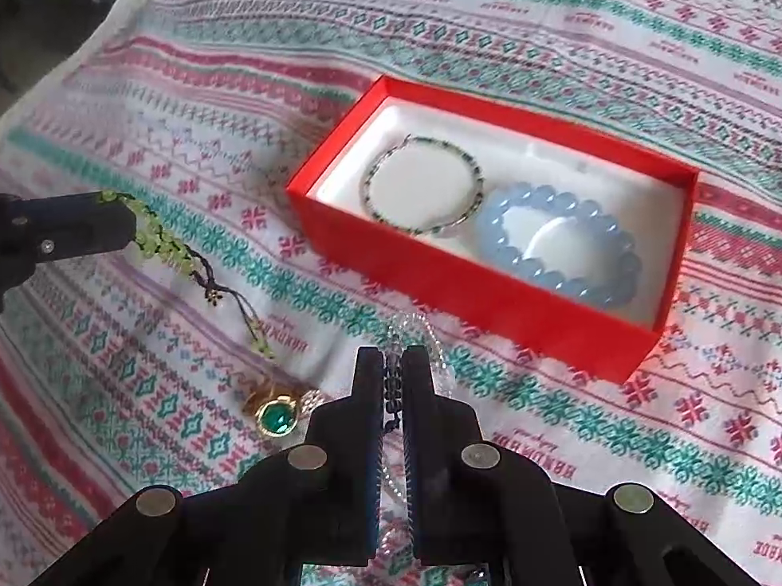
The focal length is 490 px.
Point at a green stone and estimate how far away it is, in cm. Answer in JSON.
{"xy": [278, 418], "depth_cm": 20.6}
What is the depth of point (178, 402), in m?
0.223
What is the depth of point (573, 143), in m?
0.227
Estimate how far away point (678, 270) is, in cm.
17.1
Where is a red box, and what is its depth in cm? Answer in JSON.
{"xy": [606, 345], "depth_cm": 18.1}
